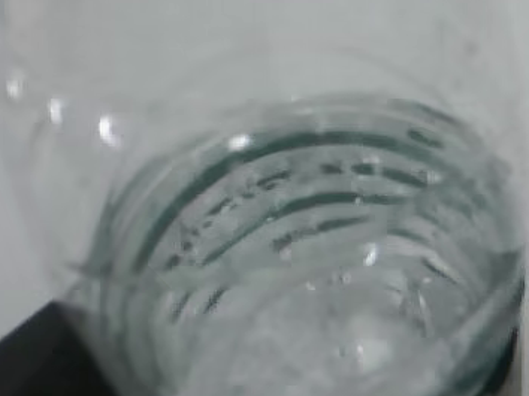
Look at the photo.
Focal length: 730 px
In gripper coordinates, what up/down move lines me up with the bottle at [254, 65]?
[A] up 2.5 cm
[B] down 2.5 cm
B
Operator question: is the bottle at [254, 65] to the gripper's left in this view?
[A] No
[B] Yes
B
